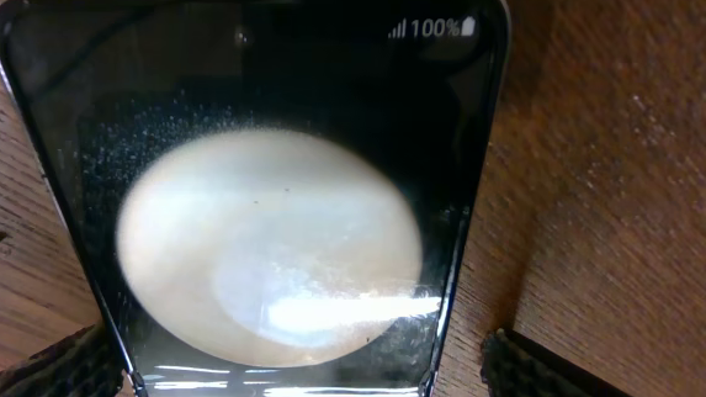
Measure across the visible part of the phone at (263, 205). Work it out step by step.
Physical span ≈ 7.4 cm
Endpoints: (57, 205), (472, 205)
Apparent span = 472 − 57 = 415 px
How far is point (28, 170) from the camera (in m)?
0.074
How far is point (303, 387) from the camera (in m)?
0.092
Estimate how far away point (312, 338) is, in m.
0.084
